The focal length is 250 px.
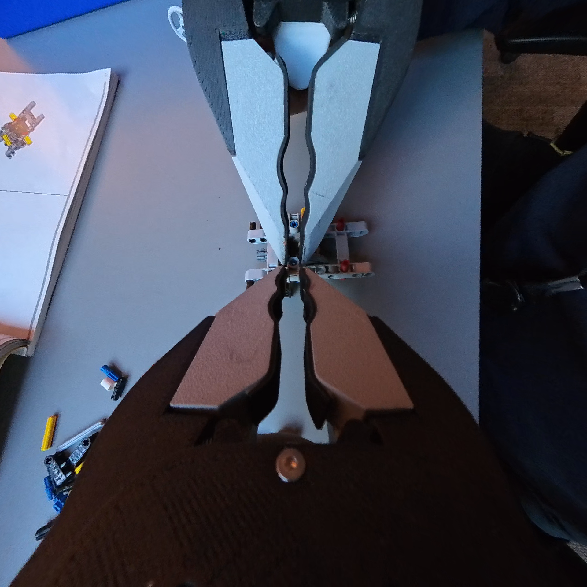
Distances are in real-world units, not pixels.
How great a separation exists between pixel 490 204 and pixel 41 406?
462mm

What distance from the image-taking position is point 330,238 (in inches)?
7.20

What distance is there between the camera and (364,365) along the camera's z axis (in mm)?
76

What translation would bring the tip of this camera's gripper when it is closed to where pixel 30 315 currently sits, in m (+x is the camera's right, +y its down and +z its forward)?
(-0.217, 0.033, 0.051)

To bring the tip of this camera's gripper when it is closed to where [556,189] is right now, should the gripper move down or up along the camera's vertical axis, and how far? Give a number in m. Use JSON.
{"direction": "up", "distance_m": 0.061}

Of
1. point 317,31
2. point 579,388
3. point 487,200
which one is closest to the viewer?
point 317,31

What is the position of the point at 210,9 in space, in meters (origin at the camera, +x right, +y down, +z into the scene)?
(-0.032, -0.108, 0.094)

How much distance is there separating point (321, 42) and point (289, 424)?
0.212 metres

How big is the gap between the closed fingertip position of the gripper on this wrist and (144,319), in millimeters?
131

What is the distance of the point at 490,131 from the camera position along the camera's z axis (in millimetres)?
288

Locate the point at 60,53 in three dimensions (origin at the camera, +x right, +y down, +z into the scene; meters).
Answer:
(-0.246, -0.254, 0.260)

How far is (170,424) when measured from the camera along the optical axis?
0.061 metres

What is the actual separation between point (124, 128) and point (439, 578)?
33.2 centimetres

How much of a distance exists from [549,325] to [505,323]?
0.093 feet

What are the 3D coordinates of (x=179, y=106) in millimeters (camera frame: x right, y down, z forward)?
(-106, -174, 229)

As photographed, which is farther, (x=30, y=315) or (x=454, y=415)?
(x=30, y=315)

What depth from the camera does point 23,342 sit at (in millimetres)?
193

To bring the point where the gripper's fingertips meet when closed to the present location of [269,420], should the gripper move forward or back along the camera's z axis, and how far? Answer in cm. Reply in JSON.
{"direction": "forward", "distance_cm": 1.9}

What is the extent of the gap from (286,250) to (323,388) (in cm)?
9.3

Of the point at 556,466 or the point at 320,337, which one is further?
the point at 556,466

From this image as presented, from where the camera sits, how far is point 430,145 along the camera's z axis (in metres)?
0.193

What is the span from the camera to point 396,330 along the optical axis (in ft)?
0.564

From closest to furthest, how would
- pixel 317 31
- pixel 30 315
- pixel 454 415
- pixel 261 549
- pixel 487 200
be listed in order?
pixel 261 549 < pixel 454 415 < pixel 317 31 < pixel 30 315 < pixel 487 200

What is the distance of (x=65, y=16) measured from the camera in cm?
26.3

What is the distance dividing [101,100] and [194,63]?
0.702 ft

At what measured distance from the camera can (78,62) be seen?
25.4cm

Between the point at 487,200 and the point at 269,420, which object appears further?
the point at 487,200
